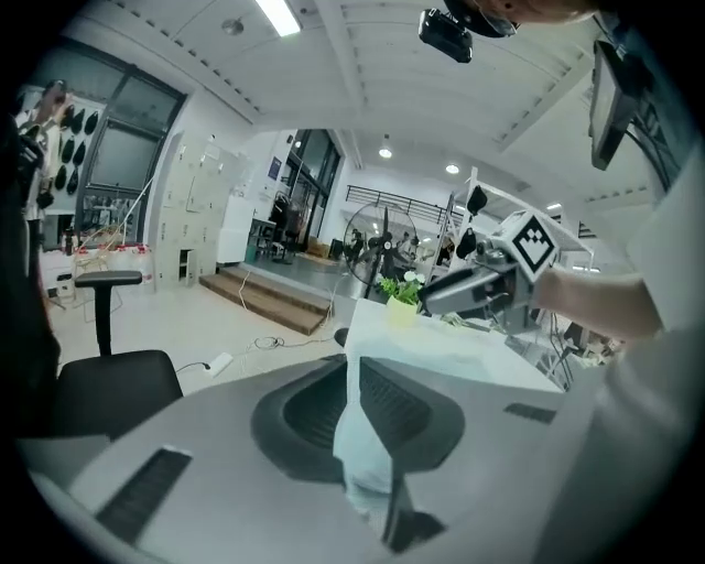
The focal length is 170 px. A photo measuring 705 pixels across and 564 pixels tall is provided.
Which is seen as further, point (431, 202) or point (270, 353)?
point (431, 202)

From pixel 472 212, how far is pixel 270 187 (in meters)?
3.611

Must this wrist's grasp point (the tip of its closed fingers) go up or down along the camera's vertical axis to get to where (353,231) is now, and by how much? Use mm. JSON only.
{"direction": "up", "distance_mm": 443}

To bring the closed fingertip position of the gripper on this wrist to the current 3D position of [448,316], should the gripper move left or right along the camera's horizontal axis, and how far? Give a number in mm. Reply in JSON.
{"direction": "right", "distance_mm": 338}

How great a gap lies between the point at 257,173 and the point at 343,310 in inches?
116.27

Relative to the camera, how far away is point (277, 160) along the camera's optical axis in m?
2.923

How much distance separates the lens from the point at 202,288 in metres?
1.723

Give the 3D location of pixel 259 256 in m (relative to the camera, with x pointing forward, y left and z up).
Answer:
(3.201, 1.930, 0.457)

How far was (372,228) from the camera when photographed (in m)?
1.441

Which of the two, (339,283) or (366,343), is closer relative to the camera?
(366,343)

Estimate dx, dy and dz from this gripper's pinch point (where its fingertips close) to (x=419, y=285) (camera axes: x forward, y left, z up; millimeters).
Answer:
(422, -217, 27)

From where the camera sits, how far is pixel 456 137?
154.6cm

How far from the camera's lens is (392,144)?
16.751 ft

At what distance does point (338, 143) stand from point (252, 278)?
6.178 meters

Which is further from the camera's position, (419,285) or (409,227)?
(409,227)

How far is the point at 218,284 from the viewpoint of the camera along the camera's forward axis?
180.0cm

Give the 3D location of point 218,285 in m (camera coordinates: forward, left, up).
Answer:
(1.774, 1.683, -0.100)

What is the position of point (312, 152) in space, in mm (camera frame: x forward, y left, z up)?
(4441, 1245, 3960)

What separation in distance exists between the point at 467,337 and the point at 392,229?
3.709ft

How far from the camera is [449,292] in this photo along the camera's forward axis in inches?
7.54

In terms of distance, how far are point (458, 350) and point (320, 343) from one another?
1348 mm

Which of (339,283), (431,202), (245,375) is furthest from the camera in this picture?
(431,202)

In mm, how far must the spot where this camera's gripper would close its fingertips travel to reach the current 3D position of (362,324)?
365

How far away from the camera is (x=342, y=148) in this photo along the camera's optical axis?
5.570m

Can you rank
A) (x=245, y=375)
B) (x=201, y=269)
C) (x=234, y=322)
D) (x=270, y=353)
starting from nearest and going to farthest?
(x=245, y=375) → (x=270, y=353) → (x=234, y=322) → (x=201, y=269)

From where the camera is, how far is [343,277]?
355.5 cm

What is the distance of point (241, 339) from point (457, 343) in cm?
150.2
